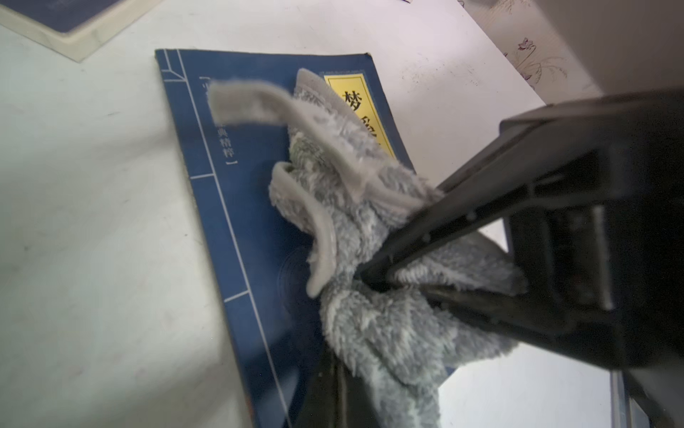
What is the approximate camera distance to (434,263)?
0.270 ft

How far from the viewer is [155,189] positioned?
9.4 cm

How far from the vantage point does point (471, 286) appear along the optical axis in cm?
8.2

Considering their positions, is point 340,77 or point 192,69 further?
point 340,77

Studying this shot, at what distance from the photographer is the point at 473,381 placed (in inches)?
4.97

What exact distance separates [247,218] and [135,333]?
0.051m

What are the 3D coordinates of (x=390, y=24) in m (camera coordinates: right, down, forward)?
(0.049, -0.164, 0.225)

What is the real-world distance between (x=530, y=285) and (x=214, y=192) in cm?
12.2

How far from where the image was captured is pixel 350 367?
7.4 centimetres

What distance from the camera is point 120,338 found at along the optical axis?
75 millimetres

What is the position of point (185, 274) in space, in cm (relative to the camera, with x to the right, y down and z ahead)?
(-5.7, 2.2, 8.8)

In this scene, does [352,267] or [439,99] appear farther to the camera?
[439,99]

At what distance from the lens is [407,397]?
0.075 metres

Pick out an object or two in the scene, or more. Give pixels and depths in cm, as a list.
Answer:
- book [237, 208]: 10.4 cm
- cloth [370, 333]: 7.7 cm

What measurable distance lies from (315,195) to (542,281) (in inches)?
3.04

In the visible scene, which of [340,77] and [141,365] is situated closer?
[141,365]

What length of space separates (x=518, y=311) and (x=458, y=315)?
1.8cm

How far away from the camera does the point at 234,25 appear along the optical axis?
14.2 centimetres
